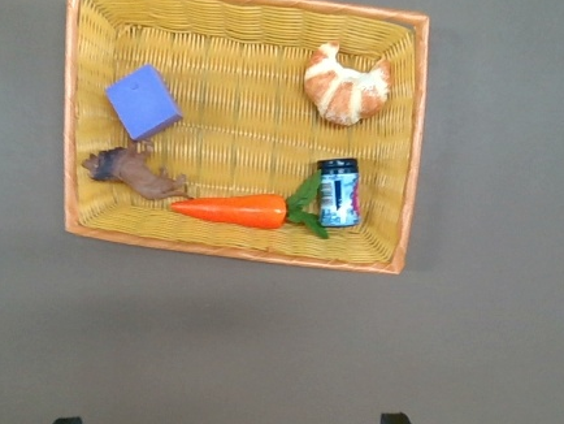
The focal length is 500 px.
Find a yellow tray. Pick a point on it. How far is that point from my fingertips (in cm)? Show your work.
Where the fingertips would meet: pixel (234, 422), depth: about 16.4 cm
Yellow tray: pixel (229, 51), depth: about 60.8 cm
Ahead = object depth - fingertip depth = 60.8 - 16.4 = 44.4 cm
Right of the fingertips: about -3.6 cm
Down from the fingertips: about -28.7 cm
Total distance = sqrt(ahead^2 + right^2 + down^2) = sqrt(44.4^2 + (-3.6)^2 + (-28.7)^2) = 53.0 cm
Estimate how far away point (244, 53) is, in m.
0.608
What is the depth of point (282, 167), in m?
0.627
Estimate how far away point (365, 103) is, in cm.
56.9
